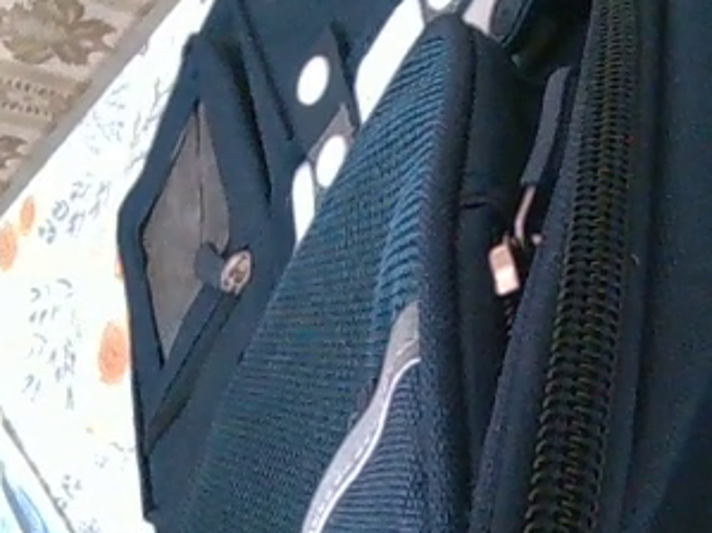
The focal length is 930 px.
Measure the spot at (598, 136) to the spot at (27, 165), straight line. Answer in millimeters. Somewhere around 661mm.
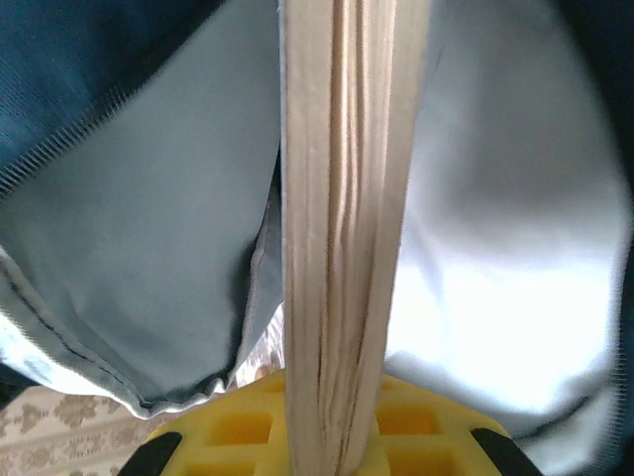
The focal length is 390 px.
Measure the spot at (45, 269) to the spot at (93, 337), straight line. Answer in millimeters. Somewhere around 37mm.
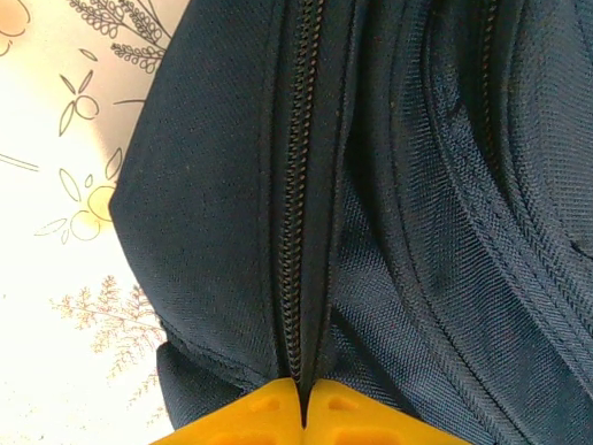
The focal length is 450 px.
Measure the spot at (452, 147) to the spot at (245, 190), straight line. Answer in millimeters. Somewhere around 58mm.
